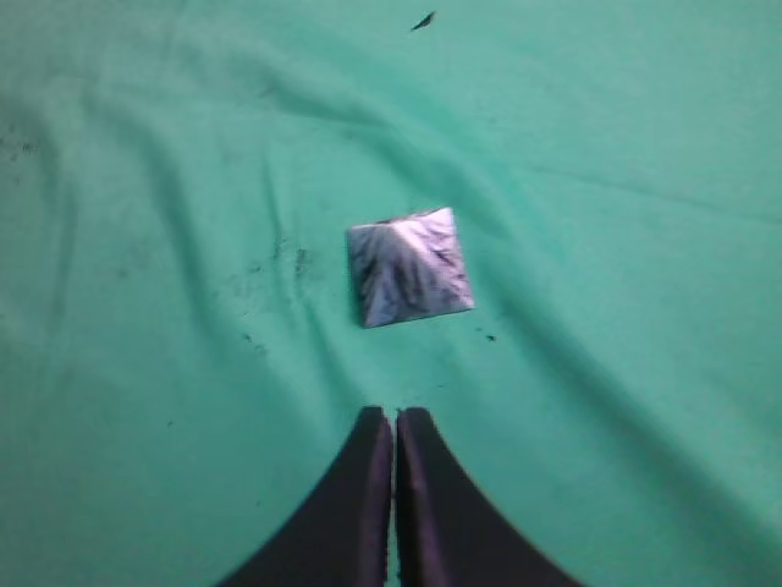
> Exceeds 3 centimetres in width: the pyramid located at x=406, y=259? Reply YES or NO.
YES
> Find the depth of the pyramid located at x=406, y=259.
327 millimetres
